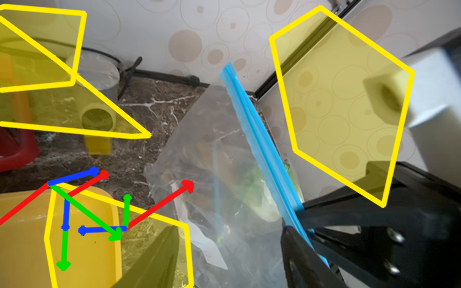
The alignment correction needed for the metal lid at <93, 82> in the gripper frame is 0.213 m left and 0.055 m up.
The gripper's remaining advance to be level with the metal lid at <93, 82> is 0.205 m.
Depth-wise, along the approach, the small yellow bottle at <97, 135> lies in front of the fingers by 0.197 m.
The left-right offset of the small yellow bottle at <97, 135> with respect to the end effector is 0.231 m left.
